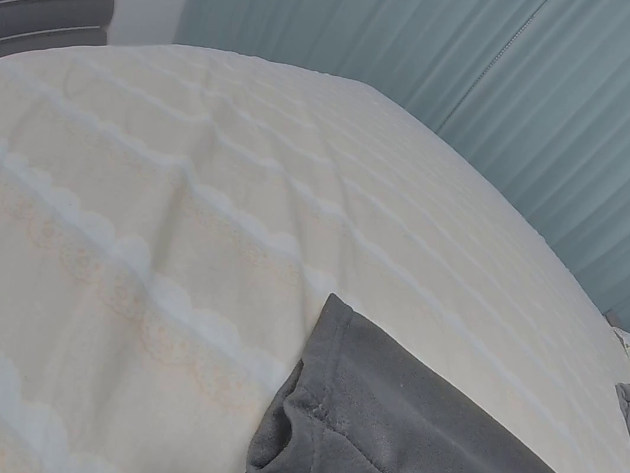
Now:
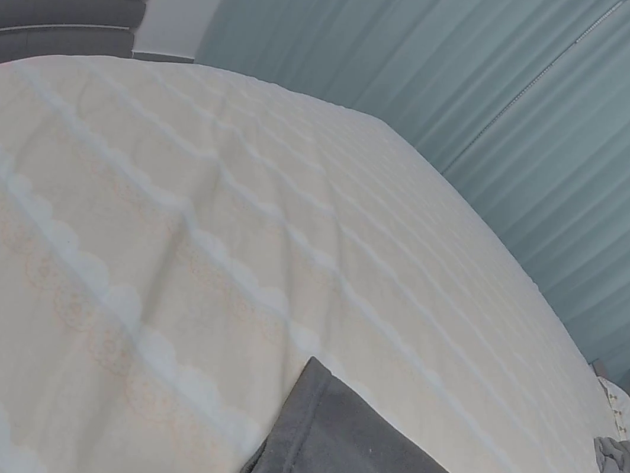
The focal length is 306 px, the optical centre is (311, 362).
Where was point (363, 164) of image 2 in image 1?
[356, 123]
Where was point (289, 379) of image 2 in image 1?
[310, 317]
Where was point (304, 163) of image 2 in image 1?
[297, 124]
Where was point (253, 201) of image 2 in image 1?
[252, 157]
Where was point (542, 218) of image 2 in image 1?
[542, 169]
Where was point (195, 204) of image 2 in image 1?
[194, 163]
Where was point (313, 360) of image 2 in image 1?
[333, 296]
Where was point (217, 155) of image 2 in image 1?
[210, 120]
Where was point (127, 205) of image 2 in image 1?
[125, 168]
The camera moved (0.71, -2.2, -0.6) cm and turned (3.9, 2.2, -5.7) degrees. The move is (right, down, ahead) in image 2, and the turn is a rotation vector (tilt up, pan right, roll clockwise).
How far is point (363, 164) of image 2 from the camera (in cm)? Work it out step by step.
In image 1: (356, 123)
Lens distortion: too large to triangulate
Estimated depth ≈ 47.5 cm
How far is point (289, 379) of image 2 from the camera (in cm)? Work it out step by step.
In image 1: (310, 317)
Lens distortion: small
Corrected for the turn = (310, 317) rotated by (-3.9, -2.2, 5.7) degrees = (302, 338)
Shift in y = 338 − 379 = -41 px
Pixels from centre = 338 − 362 = -24 px
Depth = (focal length × move down − pixels from centre × move ahead) / shift = (306 × (-2.2) − (-24) × (-0.6)) / (-41) = (-673.2 − 14.4) / (-41) = -687.6 / (-41) = 16.8 cm
